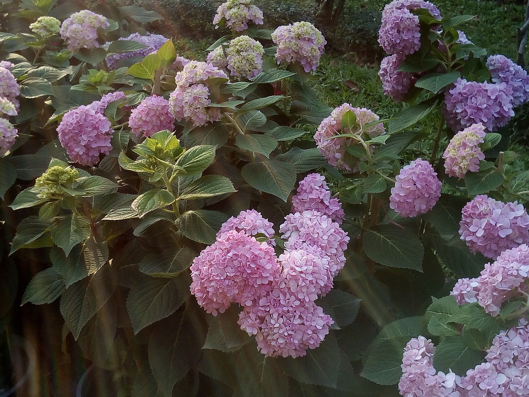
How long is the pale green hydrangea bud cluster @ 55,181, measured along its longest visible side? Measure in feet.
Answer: Approx. 0.3 feet
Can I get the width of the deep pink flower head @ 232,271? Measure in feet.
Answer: Approx. 0.6 feet
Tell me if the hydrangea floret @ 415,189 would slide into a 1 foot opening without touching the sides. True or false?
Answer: True
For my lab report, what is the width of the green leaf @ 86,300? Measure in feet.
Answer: Approx. 0.3 feet
